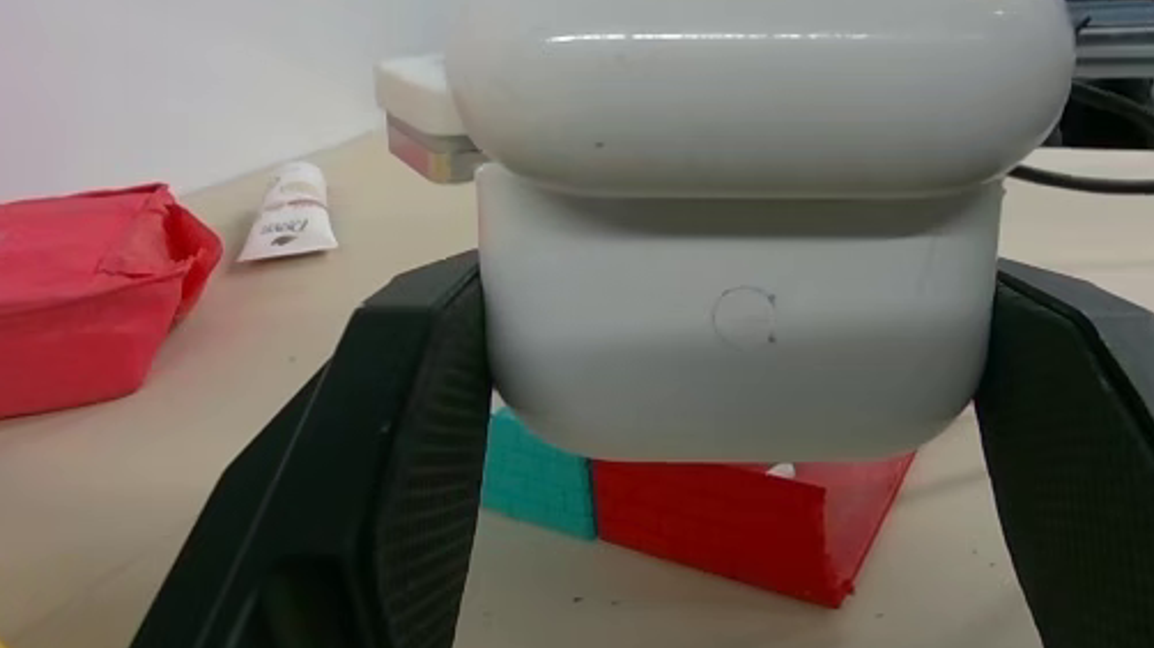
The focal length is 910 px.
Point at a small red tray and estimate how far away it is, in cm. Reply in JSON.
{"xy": [796, 534], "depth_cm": 24.0}
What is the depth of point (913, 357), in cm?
8.3
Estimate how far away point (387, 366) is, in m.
0.071
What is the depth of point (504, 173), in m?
0.085
